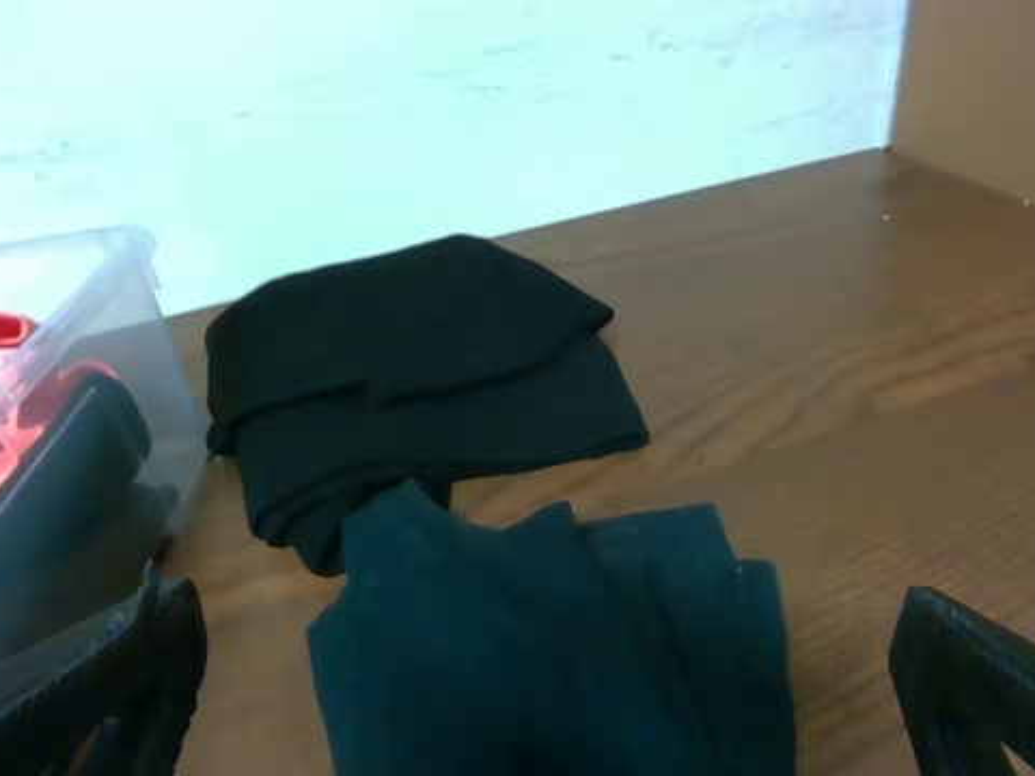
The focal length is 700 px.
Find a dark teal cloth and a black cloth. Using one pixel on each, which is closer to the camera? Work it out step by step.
Dark teal cloth: at (553, 634), depth ≈ 24.0 cm
Black cloth: at (410, 369), depth ≈ 37.3 cm
Comparison: 24.0 < 37.3
Closer to the camera: dark teal cloth
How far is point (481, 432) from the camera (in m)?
0.35
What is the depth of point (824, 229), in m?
0.53
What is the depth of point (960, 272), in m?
0.46
